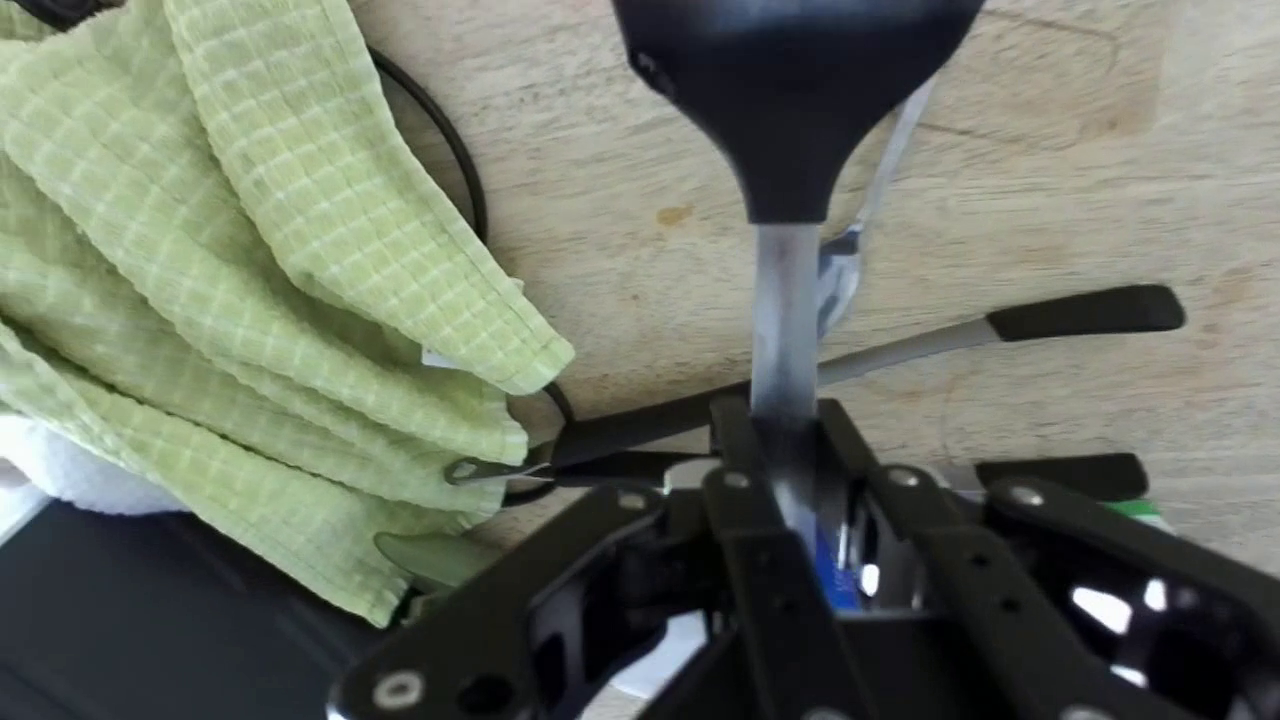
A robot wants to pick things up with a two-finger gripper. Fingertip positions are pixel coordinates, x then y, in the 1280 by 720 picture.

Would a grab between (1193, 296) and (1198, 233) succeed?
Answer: No

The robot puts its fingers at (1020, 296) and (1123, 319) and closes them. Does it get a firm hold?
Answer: No

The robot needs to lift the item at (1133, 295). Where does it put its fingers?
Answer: [[977, 292], [986, 348]]

